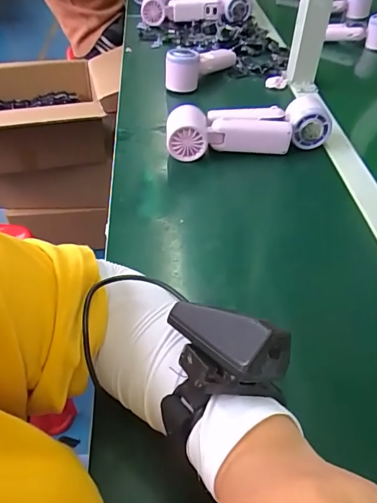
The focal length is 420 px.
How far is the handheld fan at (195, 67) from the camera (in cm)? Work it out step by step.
Edge pixels: (165, 61), (235, 63)
True size ≈ 12.5 cm
Apparent size = √((235 - 165)² + (63 - 61)²) = 70 px
Distance = focal length · true size / apparent size = 420 · 12.5 / 70 = 75.0 cm
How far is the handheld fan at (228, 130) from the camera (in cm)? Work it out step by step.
Edge pixels: (165, 133), (292, 133)
True size ≈ 17.3 cm
Apparent size = 292 - 165 = 127 px
Distance = focal length · true size / apparent size = 420 · 17.3 / 127 = 57.2 cm
